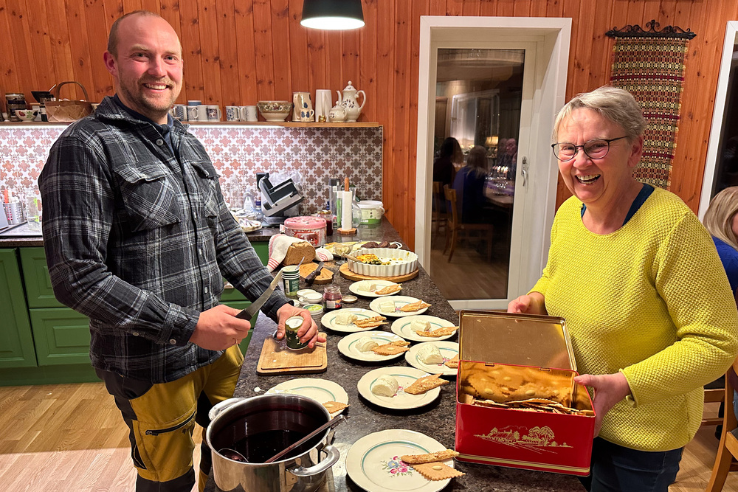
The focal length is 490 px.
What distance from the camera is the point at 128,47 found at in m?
1.44

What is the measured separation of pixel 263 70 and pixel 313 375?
2906 mm

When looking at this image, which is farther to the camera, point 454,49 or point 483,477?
point 454,49

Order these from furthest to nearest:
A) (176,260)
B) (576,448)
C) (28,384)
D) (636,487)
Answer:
1. (28,384)
2. (176,260)
3. (636,487)
4. (576,448)

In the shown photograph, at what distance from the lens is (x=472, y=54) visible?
3965 mm

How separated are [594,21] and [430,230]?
207 centimetres

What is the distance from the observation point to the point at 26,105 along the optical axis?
3.42 meters

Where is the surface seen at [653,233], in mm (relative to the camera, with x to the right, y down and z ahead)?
(657, -29, 1128)

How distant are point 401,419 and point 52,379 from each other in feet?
10.3

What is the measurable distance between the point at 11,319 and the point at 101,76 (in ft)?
5.83

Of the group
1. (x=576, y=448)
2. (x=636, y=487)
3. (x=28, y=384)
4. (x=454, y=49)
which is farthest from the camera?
(x=454, y=49)

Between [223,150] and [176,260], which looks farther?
[223,150]

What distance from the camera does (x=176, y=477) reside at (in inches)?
61.9

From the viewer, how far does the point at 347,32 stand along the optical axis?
3.66 meters

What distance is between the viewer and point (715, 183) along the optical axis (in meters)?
4.25

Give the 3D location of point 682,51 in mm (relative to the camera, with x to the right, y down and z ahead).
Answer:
(2433, -1513, 3795)

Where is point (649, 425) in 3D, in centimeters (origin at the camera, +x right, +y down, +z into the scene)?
(67, 43, 117)

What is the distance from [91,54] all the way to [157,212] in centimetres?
280

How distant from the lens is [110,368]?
1470 mm

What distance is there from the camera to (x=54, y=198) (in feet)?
4.16

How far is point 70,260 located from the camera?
125cm

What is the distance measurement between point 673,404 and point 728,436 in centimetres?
118

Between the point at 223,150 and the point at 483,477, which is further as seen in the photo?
the point at 223,150
